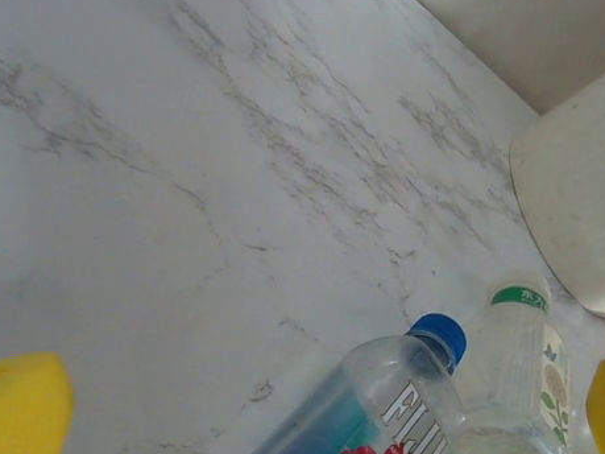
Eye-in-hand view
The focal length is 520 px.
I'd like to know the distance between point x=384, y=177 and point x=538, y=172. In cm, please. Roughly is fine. Around 20 centimetres.
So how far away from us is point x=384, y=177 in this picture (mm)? Around 360 millimetres.
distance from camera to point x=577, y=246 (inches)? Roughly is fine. Around 18 inches.
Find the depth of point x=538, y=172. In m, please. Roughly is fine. Around 0.47 metres.
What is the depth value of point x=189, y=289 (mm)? Around 231 millimetres.
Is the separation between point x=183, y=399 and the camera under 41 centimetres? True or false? True.
